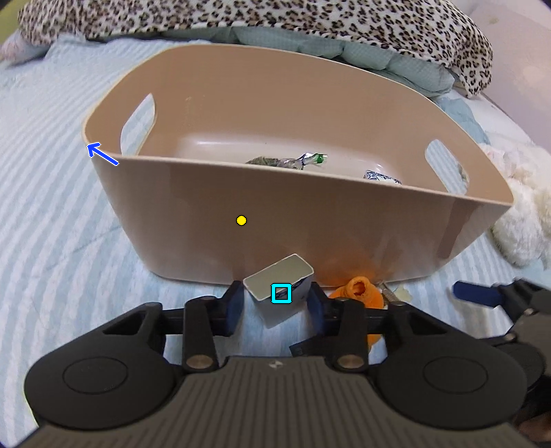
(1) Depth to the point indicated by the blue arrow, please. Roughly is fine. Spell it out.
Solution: eighty-two millimetres
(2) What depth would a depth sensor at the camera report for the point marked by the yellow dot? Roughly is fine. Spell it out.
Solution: one hundred thirteen millimetres
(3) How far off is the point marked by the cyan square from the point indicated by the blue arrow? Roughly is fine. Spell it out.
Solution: one hundred ten millimetres
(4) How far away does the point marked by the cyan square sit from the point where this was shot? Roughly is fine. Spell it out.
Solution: one hundred twenty-one millimetres
